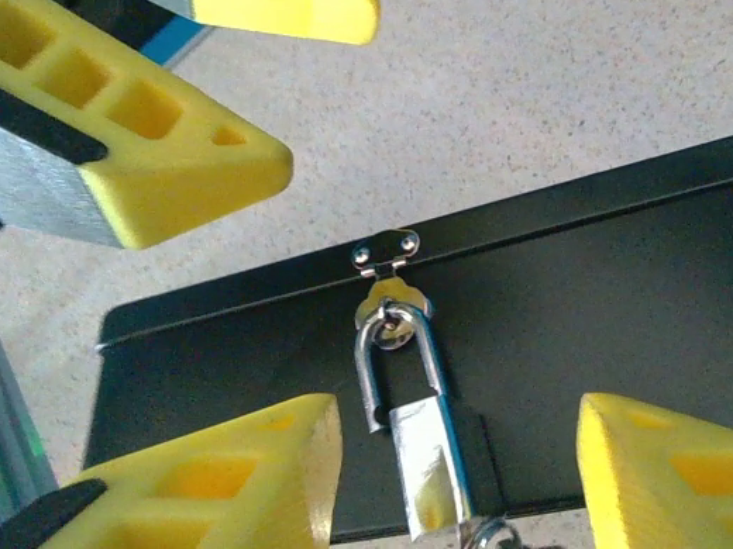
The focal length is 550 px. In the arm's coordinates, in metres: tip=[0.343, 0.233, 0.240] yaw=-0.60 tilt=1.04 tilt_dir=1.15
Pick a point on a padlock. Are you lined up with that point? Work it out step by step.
Padlock: pixel (446, 470)
Spot straight below the gripper: (520, 464)
Offset right in the image ≈ -0.014 m
Offset up in the image ≈ -0.003 m
Image right, in the arm's axes = (cos(yaw), sin(yaw)) = (cos(-0.60), sin(-0.60)) = (0.825, -0.565)
Image up, in the arm's axes = (-sin(yaw), cos(yaw)) = (0.565, 0.825)
Move = offset right * image right + offset up * image up = -0.014 * (0.825, -0.565) + (-0.003) * (0.565, 0.825) = (-0.013, 0.005) m
Target = tip + move = (0.343, 0.233) + (-0.013, 0.005) = (0.330, 0.238) m
Distance to move = sqrt((-0.013)^2 + 0.005^2) = 0.014 m
Lined up (within 0.02 m)? 0.014 < 0.02, so yes
